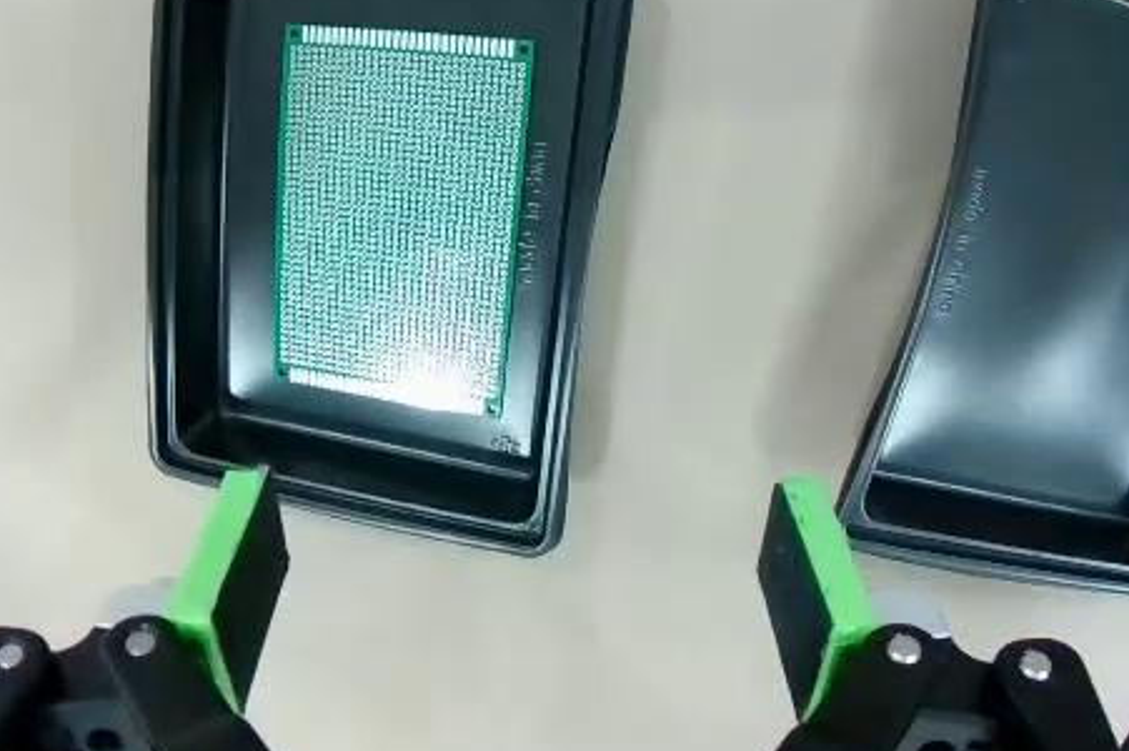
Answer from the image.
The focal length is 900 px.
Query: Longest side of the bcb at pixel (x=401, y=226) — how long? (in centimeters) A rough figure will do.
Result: 12 cm end to end.
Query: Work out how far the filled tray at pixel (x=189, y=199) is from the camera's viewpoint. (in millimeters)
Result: 271 mm, roughly.
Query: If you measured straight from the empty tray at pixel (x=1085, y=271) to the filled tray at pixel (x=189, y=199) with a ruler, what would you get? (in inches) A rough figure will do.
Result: That's roughly 11 in.
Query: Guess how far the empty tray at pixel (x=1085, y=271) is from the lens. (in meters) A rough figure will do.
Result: Depth: 0.24 m.
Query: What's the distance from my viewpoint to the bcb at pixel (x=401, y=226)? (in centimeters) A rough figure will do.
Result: Maybe 28 cm.
